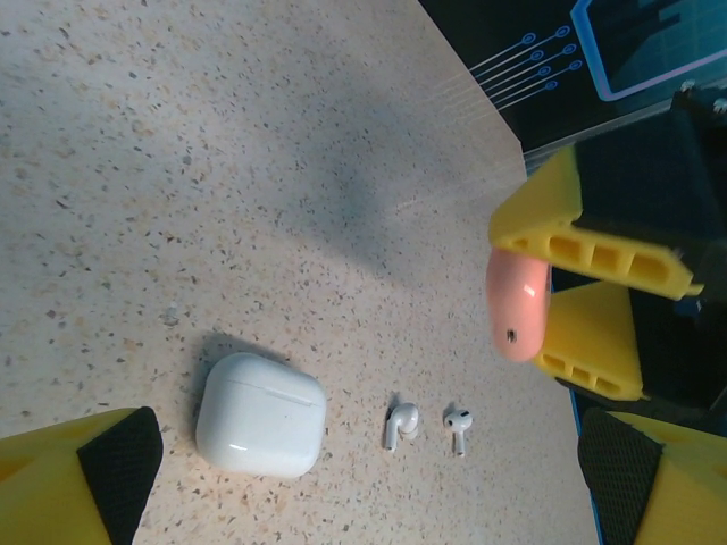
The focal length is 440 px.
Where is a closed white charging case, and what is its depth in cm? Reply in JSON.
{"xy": [259, 414], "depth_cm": 16.8}
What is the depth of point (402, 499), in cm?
26.3
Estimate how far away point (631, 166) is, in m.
0.13
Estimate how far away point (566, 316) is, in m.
0.20
